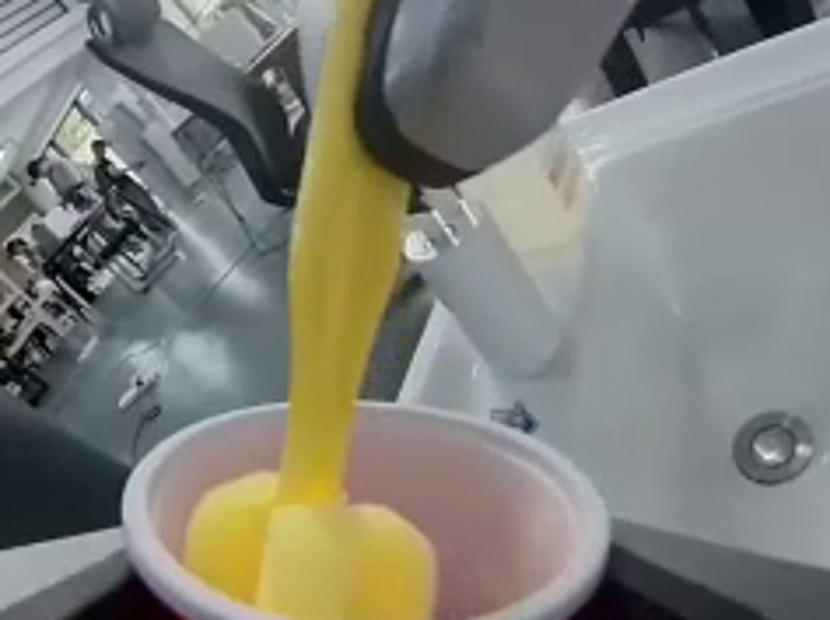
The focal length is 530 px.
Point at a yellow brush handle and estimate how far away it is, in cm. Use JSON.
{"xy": [348, 201], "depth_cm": 6.9}
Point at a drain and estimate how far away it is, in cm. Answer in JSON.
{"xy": [775, 446], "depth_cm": 31.3}
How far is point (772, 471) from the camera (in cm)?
30.4
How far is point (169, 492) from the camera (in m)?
0.10
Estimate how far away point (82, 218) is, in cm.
470.3
